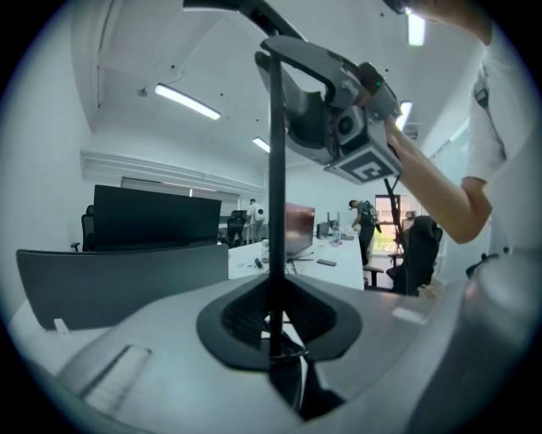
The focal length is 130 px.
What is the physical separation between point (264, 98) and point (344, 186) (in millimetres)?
3331

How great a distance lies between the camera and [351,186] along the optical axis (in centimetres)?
362.7

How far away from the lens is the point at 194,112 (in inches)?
88.81

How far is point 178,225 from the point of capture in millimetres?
567

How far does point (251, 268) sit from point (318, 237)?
1393 millimetres

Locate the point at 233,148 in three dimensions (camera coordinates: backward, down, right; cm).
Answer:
(-403.5, -233.6, -133.8)

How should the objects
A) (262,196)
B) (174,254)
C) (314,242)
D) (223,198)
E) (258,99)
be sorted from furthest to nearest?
(262,196), (223,198), (258,99), (314,242), (174,254)

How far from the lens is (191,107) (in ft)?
5.18

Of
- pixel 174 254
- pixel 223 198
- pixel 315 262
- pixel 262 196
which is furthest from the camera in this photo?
pixel 262 196

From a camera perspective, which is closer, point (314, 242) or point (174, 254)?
point (174, 254)

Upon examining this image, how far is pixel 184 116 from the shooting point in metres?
2.29

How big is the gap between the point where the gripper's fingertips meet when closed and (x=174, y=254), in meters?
0.46

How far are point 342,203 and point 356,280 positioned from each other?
3590 millimetres

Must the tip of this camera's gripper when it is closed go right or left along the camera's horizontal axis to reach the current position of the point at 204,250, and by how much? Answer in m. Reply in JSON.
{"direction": "left", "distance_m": 0.289}

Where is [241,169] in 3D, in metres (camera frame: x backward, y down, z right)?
(-4.428, -1.710, -1.096)

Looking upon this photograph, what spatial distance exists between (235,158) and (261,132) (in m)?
1.31

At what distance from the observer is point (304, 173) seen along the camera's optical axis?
14.659 ft

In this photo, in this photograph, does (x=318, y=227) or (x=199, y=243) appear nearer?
(x=199, y=243)

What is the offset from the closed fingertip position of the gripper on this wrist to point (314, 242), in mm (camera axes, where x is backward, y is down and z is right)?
(-1693, 329, 619)

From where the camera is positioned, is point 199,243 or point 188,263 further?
point 199,243

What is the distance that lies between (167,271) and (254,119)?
3649 mm

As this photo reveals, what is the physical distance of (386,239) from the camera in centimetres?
323.3

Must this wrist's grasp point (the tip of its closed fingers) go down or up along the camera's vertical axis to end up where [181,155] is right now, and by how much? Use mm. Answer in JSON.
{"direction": "up", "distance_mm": 1627}

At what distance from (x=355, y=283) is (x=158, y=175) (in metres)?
4.15

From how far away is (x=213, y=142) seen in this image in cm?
341.4

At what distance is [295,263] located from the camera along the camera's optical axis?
3.352ft

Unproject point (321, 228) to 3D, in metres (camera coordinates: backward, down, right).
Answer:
(-2.021, 0.206, 0.816)
